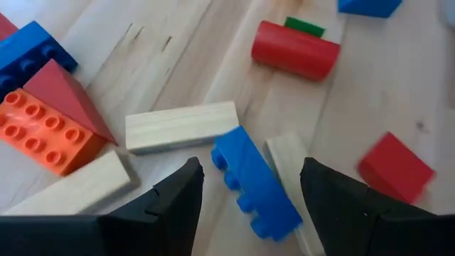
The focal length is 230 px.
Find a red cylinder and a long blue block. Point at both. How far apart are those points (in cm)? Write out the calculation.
Red cylinder: at (288, 49), depth ≈ 17.0 cm
Long blue block: at (236, 156), depth ≈ 13.3 cm
Difference in the image plane ≈ 8.4 cm
Depth difference = 17.0 - 13.3 = 3.7 cm
Distance = √(difference in the image plane² + depth difference²) = √(8.4² + 3.7²) = 9.2 cm
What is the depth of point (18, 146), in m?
0.140
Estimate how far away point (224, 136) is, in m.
0.137
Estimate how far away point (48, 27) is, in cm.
19.3
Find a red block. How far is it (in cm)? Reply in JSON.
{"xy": [394, 171], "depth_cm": 14.7}
